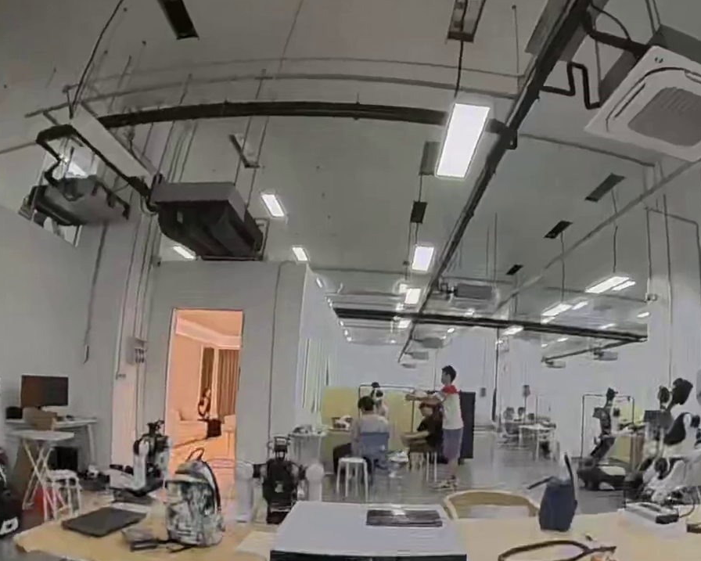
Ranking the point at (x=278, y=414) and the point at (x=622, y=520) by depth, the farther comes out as the point at (x=278, y=414).
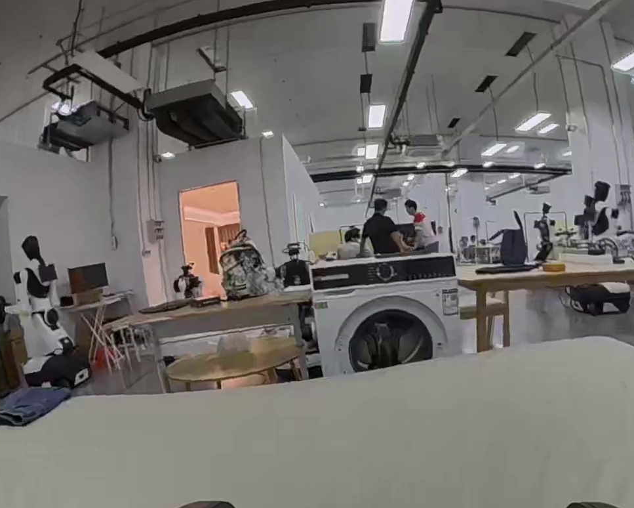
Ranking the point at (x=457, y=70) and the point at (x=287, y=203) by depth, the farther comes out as the point at (x=457, y=70).
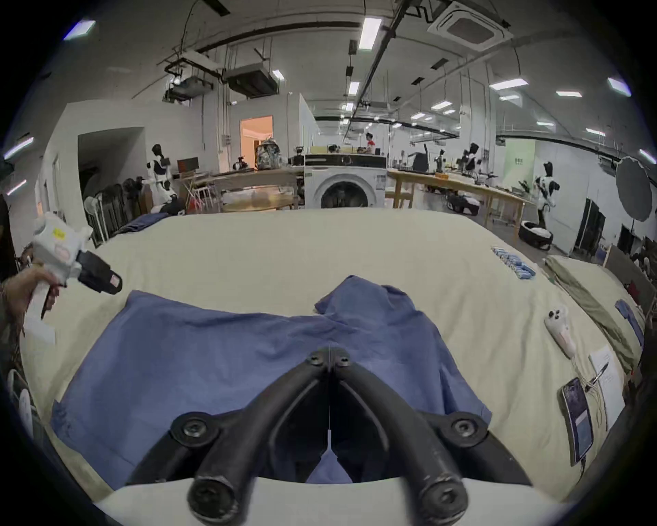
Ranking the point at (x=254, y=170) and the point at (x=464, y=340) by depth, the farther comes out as the point at (x=254, y=170).
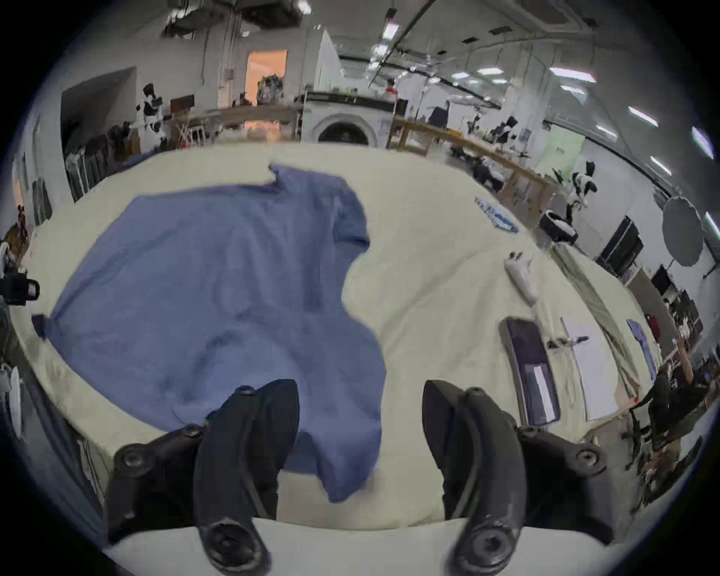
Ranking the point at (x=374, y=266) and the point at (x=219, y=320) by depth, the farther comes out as the point at (x=374, y=266).
